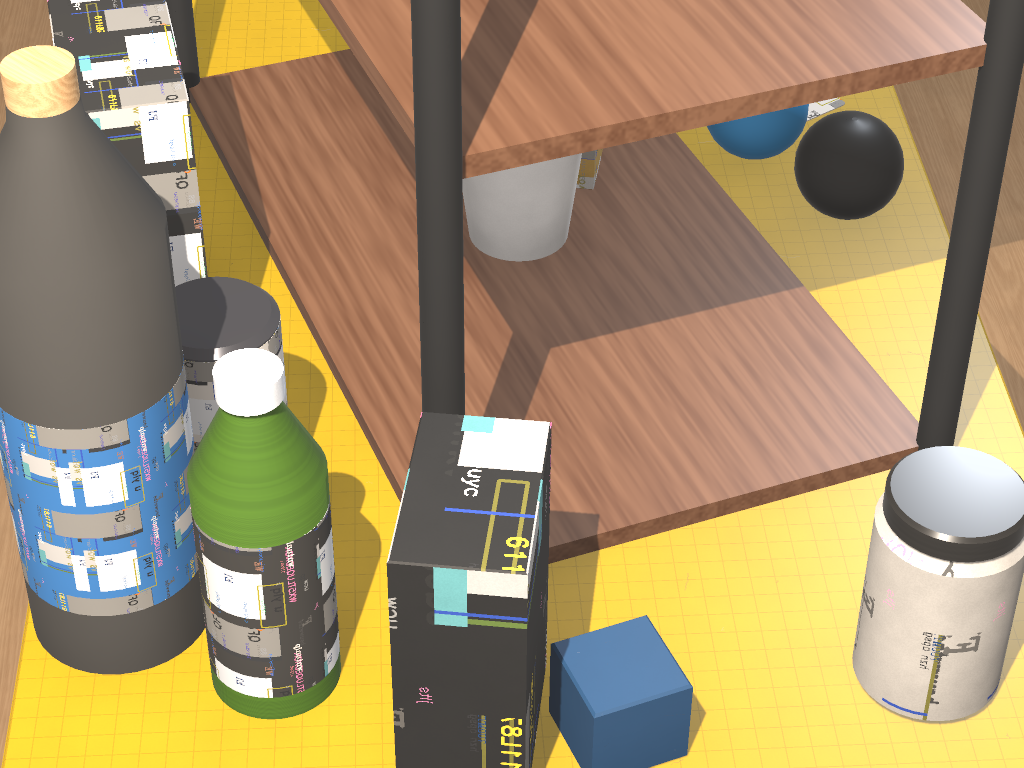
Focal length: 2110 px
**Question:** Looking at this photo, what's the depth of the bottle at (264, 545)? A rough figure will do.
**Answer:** 92cm

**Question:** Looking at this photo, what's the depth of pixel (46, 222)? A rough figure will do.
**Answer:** 86cm

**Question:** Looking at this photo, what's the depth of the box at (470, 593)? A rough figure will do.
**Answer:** 86cm

